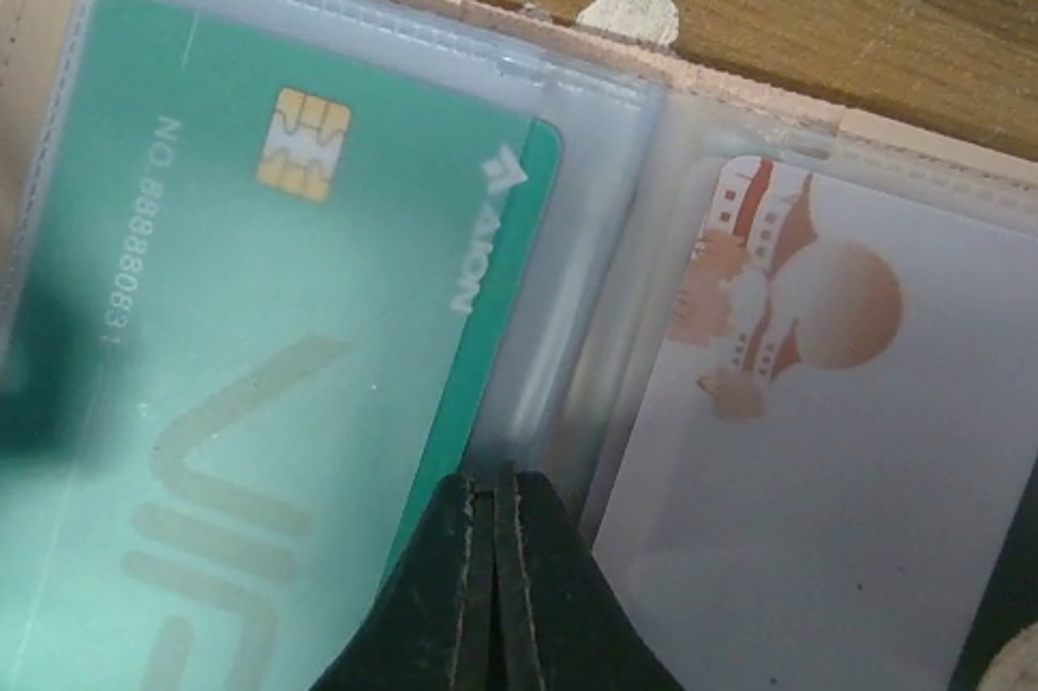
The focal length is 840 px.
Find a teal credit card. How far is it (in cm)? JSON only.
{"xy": [277, 255], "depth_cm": 9.1}
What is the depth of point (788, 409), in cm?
8.4
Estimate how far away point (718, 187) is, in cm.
8.5
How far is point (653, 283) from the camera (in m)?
0.088
